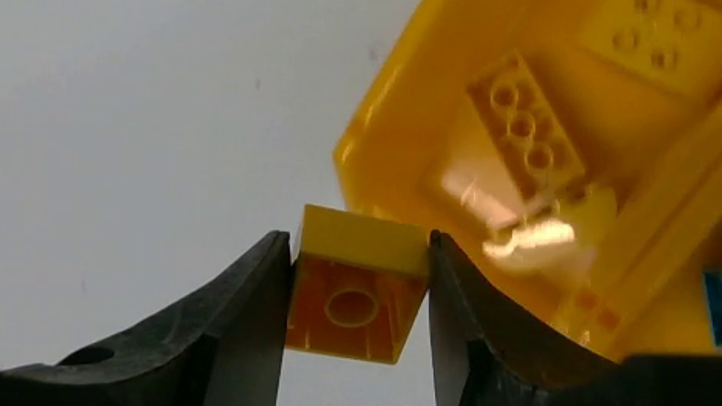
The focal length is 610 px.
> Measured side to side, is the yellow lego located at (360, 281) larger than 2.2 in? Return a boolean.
false
